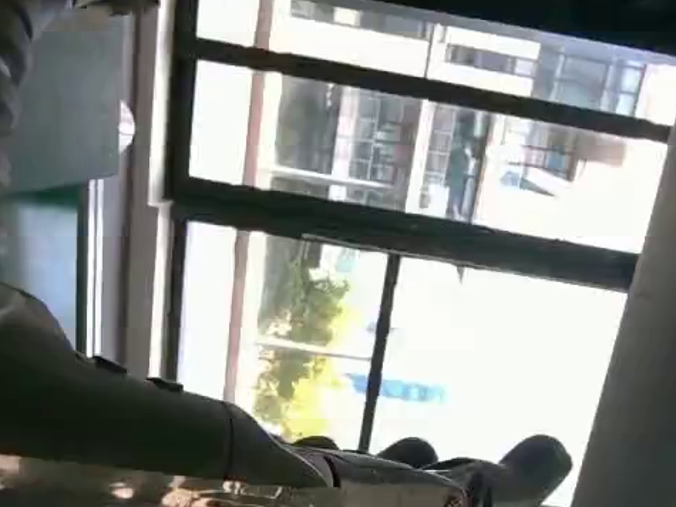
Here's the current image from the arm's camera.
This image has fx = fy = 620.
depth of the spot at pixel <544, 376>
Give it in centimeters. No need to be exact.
279
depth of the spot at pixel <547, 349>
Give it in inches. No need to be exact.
109
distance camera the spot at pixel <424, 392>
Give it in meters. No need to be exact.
2.89
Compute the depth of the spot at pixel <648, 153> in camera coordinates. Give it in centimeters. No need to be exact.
254
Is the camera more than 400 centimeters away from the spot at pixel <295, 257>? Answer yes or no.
No
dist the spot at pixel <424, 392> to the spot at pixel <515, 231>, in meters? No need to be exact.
0.88
